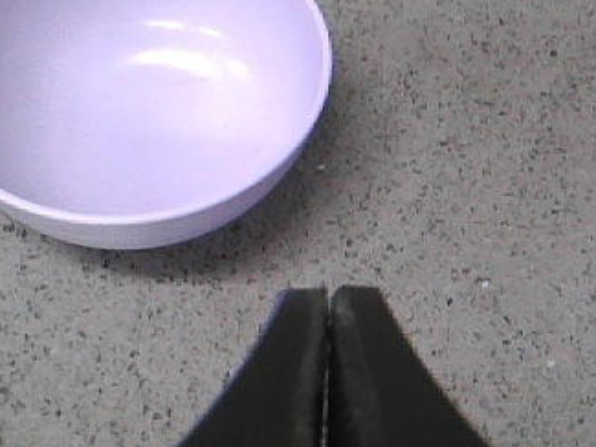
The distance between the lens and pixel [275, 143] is 32.0 cm.
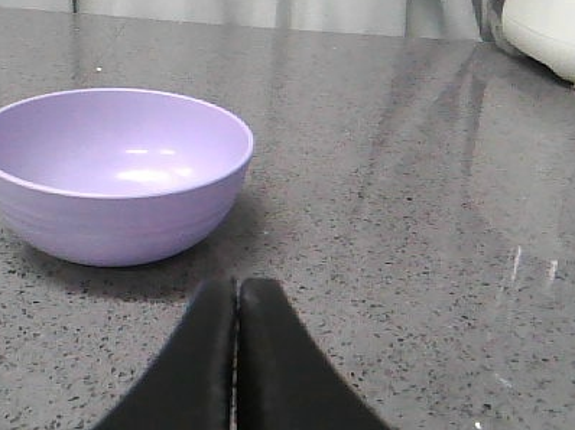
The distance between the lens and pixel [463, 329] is 32.9 cm.
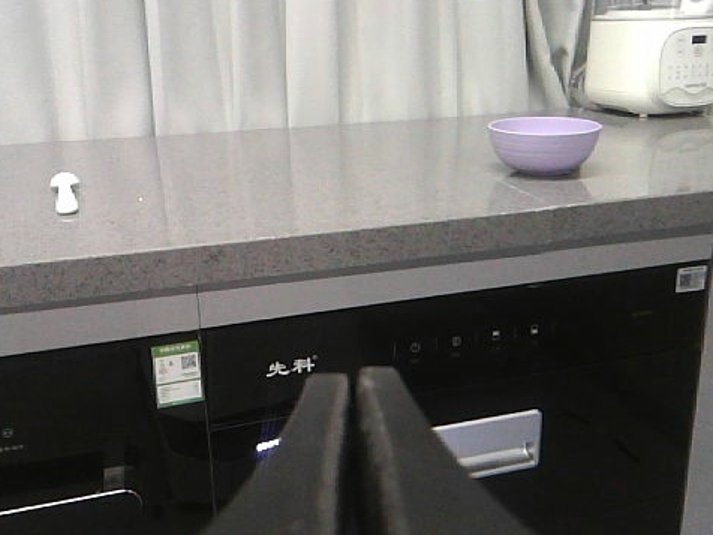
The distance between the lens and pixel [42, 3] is 115.1 cm.
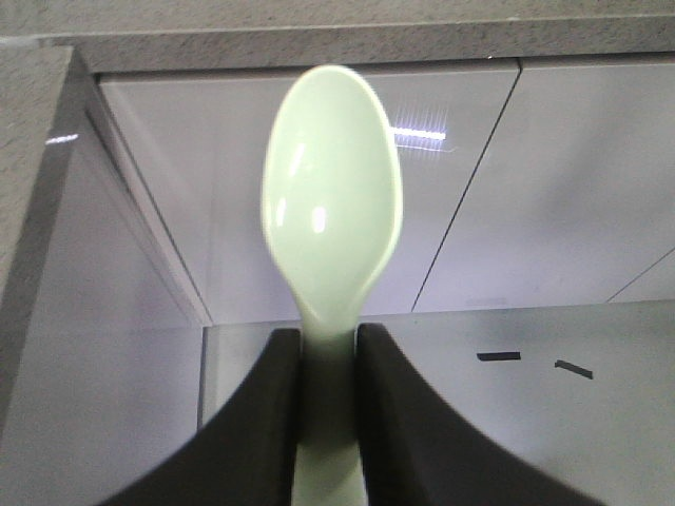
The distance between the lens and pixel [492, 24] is 43.9 cm.
